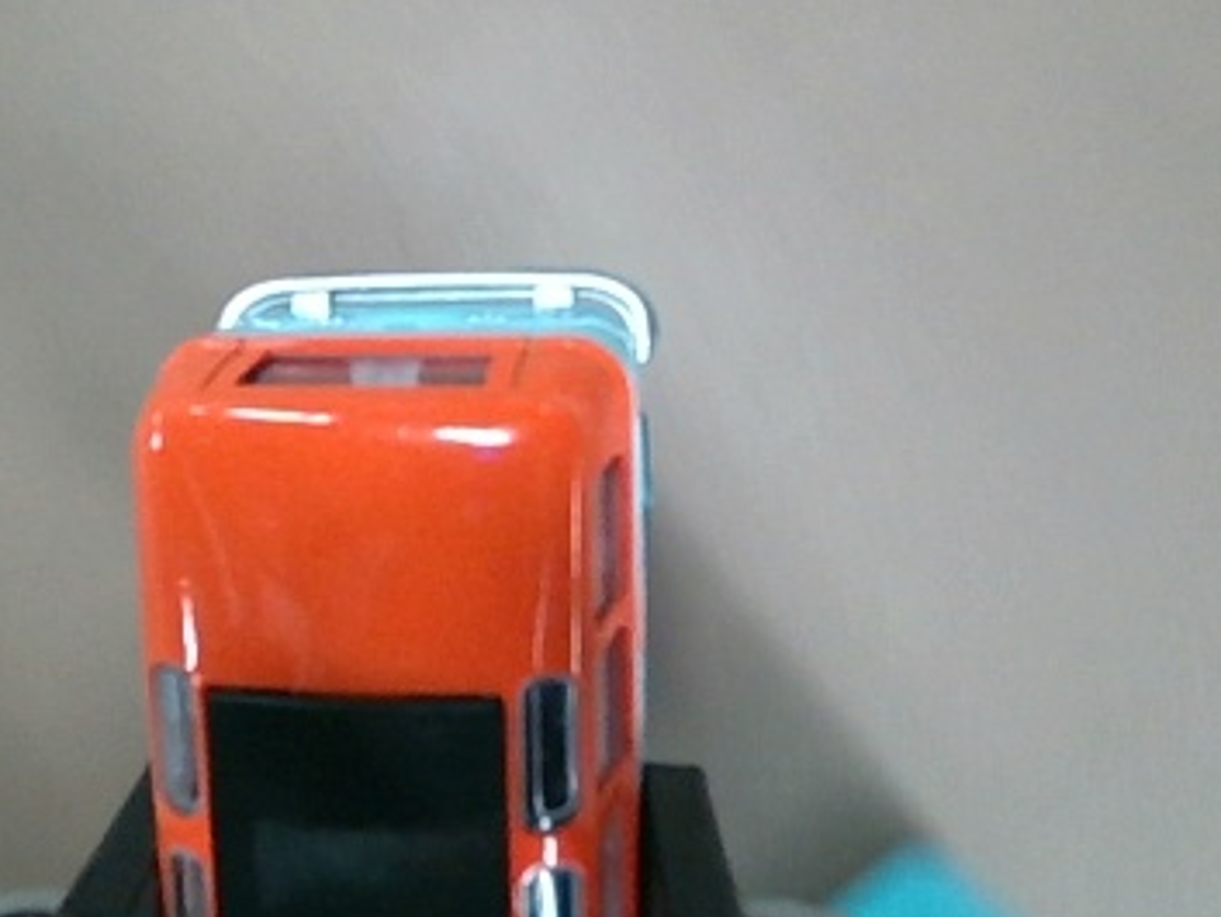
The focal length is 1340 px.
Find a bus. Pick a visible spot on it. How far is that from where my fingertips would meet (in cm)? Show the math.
Where the fingertips would meet: at (435, 839), depth ≈ 16.4 cm
Bus: at (396, 465), depth ≈ 11.7 cm
Forward = object depth - fingertip depth = 11.7 - 16.4 = -4.7 cm
Right of the fingertips ≈ 0.0 cm
Down from the fingertips ≈ -5.0 cm
Total distance = √(forward² + right² + down²) = √((-4.7)² + 0.0² + (-5.0)²) = 6.9 cm
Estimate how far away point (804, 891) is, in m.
0.306
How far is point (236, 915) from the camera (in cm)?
12.2
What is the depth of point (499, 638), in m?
0.117
